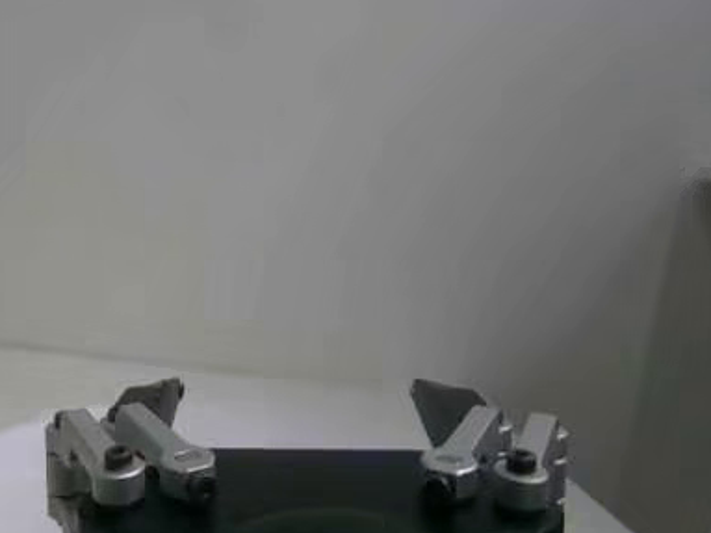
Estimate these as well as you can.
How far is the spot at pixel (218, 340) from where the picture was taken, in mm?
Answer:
684 millimetres
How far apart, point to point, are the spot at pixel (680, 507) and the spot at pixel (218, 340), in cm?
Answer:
61.6 centimetres
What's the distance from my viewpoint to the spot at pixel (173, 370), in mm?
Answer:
652 millimetres
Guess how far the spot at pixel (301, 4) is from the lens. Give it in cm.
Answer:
65.6 centimetres
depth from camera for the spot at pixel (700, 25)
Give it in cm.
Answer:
75.1 centimetres
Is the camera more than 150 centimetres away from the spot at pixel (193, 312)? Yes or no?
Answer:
no
